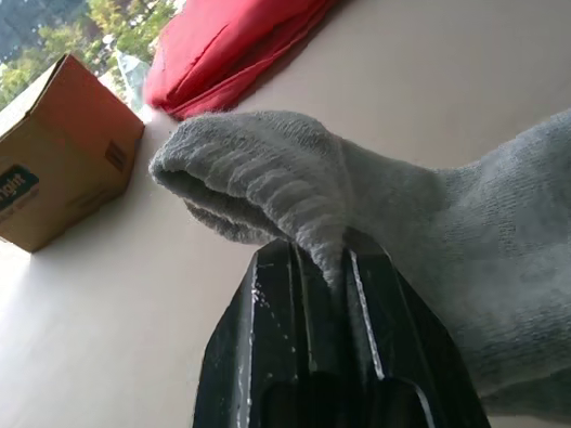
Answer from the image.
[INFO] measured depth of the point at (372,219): 10 centimetres
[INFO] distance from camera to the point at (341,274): 8 centimetres
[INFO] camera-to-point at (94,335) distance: 26 centimetres
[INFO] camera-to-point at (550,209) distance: 10 centimetres
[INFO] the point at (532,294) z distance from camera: 8 centimetres
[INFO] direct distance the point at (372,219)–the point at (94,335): 22 centimetres
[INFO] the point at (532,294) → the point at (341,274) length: 4 centimetres
